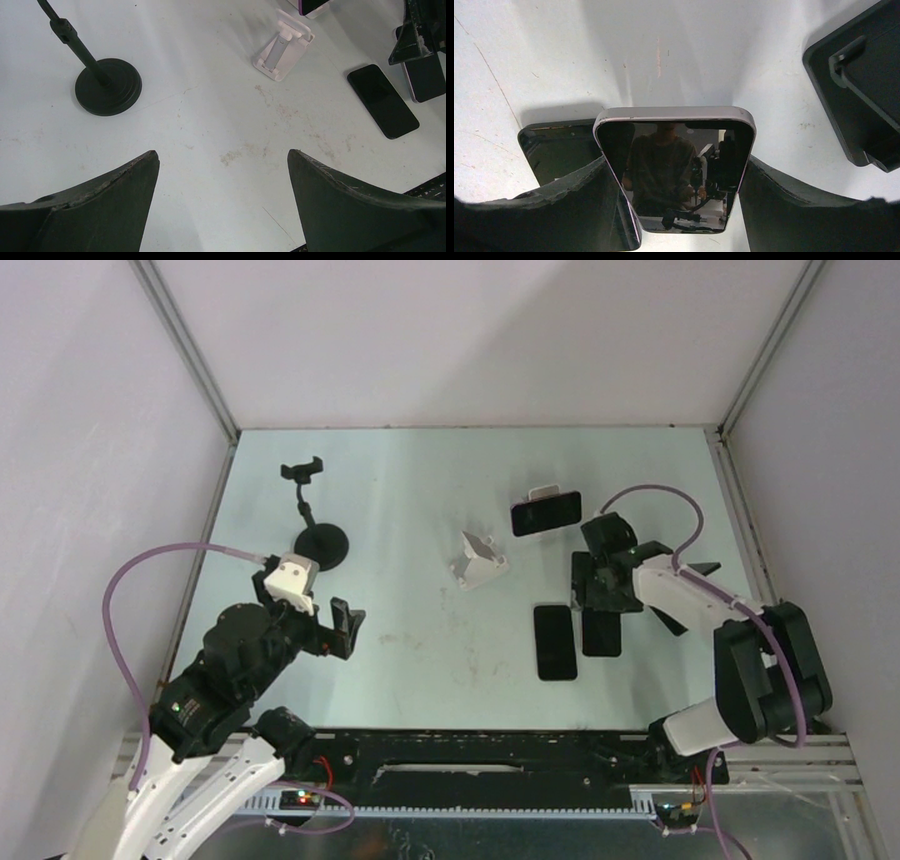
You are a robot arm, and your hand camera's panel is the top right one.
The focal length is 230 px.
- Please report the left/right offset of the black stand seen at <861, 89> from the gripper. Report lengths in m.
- Lining my fingers up with the black stand seen at <861, 89> takes a sideways move of 0.090 metres to the right.
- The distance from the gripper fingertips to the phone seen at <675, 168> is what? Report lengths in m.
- Right now, the phone seen at <675, 168> is 0.032 metres from the gripper tips.
